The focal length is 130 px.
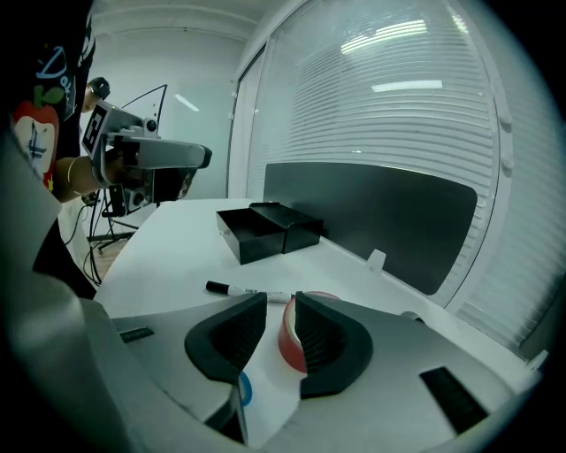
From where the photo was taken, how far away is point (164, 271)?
20.3cm

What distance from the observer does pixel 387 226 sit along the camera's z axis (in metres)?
0.259

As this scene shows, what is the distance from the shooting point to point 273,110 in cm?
66.0

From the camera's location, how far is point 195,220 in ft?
1.529

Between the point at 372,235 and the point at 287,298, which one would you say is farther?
the point at 372,235

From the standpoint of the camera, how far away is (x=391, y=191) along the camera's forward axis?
0.243m

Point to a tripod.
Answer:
[111, 226]

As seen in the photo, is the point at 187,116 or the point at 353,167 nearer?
the point at 353,167

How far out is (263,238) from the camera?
0.924ft

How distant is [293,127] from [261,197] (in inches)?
17.92

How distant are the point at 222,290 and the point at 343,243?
328mm

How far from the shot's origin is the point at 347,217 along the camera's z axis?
347mm

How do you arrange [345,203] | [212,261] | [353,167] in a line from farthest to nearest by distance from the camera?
[345,203], [353,167], [212,261]

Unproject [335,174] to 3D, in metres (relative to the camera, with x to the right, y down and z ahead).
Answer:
(0.153, -0.146, 0.360)

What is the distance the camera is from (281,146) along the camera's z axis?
63.3 centimetres

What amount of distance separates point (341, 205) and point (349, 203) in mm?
26

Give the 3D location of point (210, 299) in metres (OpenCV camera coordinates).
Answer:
(-0.114, 0.116, 0.177)

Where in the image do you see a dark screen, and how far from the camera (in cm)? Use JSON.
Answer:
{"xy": [371, 222], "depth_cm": 29.0}

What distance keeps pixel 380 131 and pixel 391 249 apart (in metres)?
0.305
